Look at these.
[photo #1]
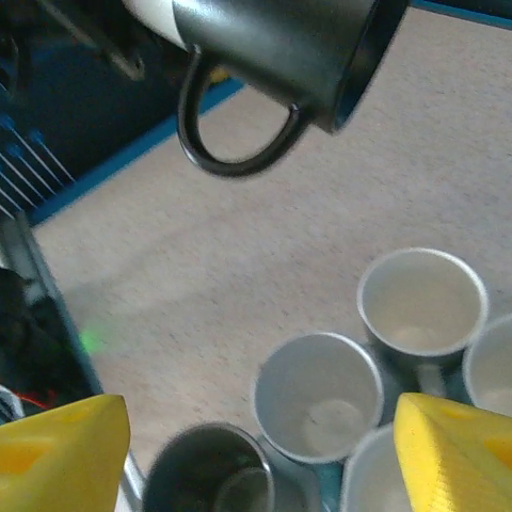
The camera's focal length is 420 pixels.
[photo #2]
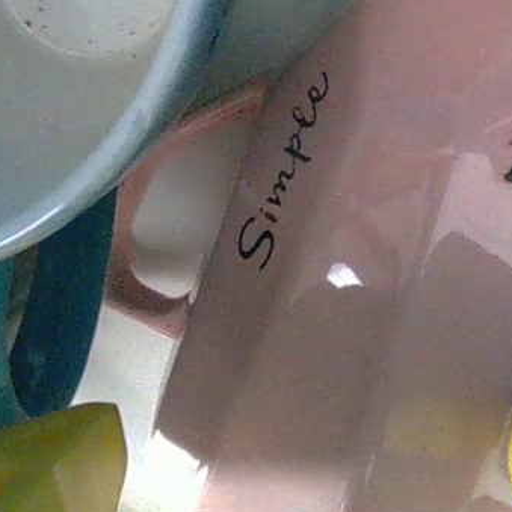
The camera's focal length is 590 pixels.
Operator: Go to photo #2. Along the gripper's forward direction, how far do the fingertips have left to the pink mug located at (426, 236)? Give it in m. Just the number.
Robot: 0.008
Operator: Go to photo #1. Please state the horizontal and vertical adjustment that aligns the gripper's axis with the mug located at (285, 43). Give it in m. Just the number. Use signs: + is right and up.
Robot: (0.008, 0.076)
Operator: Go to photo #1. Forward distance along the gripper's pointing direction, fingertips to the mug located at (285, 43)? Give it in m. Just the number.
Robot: 0.088
